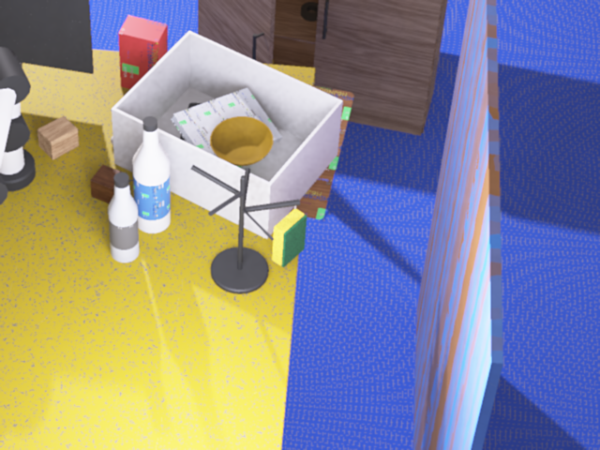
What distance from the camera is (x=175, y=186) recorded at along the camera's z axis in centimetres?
351.6

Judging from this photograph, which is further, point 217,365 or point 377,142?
point 377,142

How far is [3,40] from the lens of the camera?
3630 millimetres

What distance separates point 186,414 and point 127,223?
1.395 feet

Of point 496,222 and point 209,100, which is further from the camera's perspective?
point 209,100

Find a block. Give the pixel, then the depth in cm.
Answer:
[58,137], 355.0 cm

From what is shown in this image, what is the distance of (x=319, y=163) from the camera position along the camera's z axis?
139.81 inches

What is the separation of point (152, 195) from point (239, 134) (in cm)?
26.8

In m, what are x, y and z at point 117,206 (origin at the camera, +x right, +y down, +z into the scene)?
(-0.371, -0.037, 3.283)

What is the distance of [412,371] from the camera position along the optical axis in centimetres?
434.9

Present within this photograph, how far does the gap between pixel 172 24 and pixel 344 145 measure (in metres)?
0.75

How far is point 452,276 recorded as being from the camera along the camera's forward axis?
349.1cm

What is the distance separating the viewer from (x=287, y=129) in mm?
3664

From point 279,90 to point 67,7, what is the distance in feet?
1.64

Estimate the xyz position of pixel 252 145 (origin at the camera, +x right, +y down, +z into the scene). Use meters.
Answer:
(-0.103, -0.172, 3.500)

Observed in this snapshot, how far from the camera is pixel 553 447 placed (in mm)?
4211

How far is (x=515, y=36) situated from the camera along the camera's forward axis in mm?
5258

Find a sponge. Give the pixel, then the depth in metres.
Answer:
[289, 237], 3.261 metres

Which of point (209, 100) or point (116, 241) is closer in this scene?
point (116, 241)
